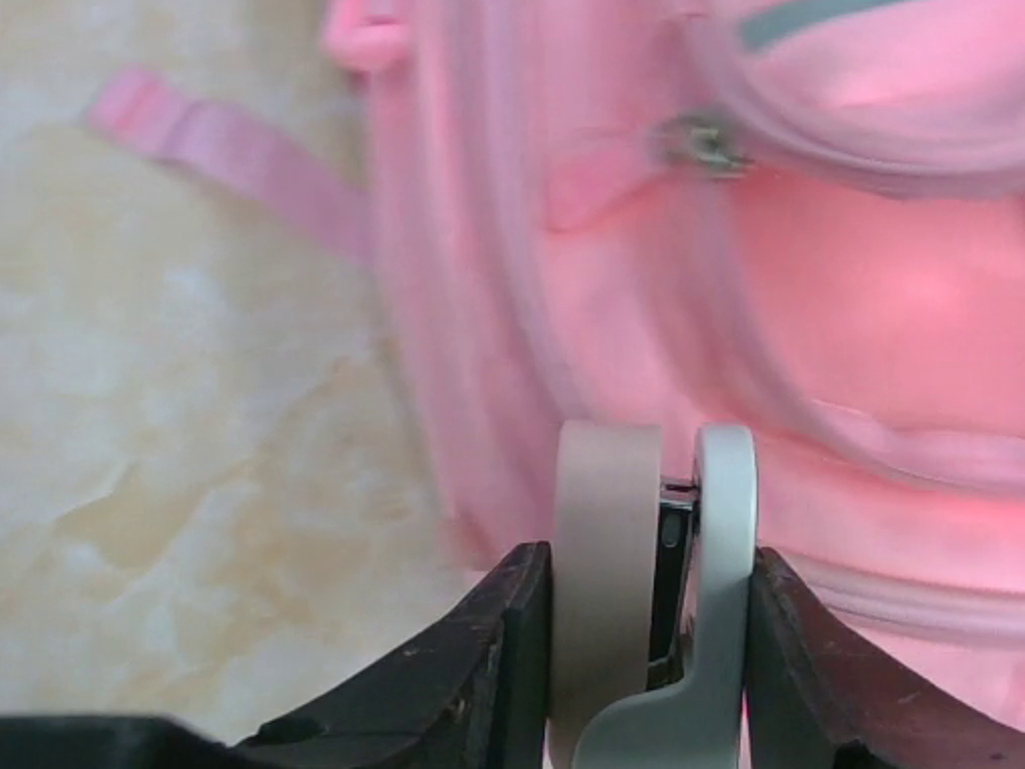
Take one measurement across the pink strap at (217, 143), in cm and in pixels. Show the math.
Real size ≈ 9.3 cm
Opposite edges: (106, 89), (363, 216)
Apparent size = √((363 - 106)² + (216 - 89)²) = 287 px
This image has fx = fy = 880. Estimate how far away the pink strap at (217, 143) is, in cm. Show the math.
Depth = focal length × real size / apparent size = 880 × 9.3 / 287 = 28.5 cm
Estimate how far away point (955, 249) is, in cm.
20.6
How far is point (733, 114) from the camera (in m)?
0.15
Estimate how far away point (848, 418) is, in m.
0.17
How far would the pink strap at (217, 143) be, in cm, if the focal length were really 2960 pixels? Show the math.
Depth = focal length × real size / apparent size = 2960 × 9.3 / 287 = 95.9 cm
